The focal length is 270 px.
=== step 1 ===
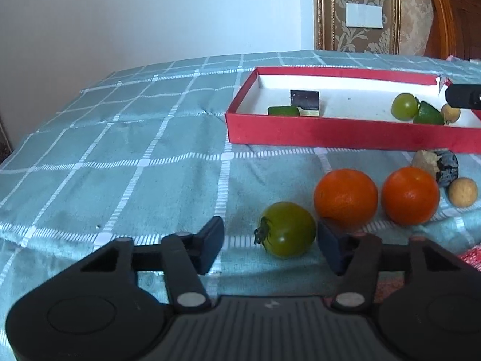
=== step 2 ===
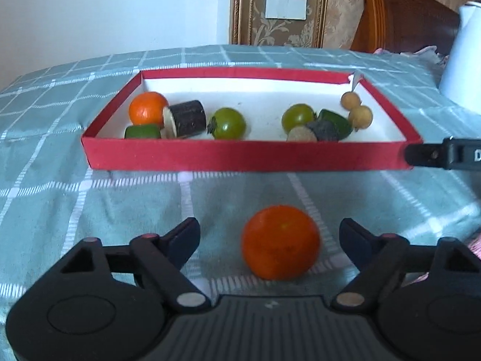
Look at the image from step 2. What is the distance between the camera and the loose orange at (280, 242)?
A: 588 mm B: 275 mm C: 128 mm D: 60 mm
C
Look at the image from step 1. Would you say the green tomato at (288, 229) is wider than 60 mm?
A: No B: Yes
A
